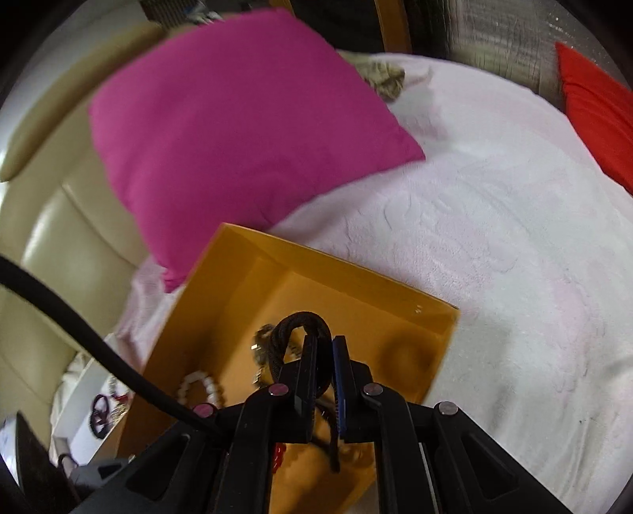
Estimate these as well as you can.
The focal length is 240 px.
Q1. Which has the larger distance to the camera, point (298, 469) or point (204, 303)?
A1. Point (204, 303).

Q2. Could you estimate how much farther point (497, 130) is from the camera than point (182, 131)?
A2. My estimate is 73 mm.

Q3. how much further is point (218, 353) than point (393, 410) from the cam
A3. Estimated 136 mm.

Q4. Given 270 mm, is point (382, 357) nearer the camera than that? Answer yes or no.
A4. Yes

Q5. need distance point (393, 410) to point (218, 353)
A5. They're about 182 mm apart.

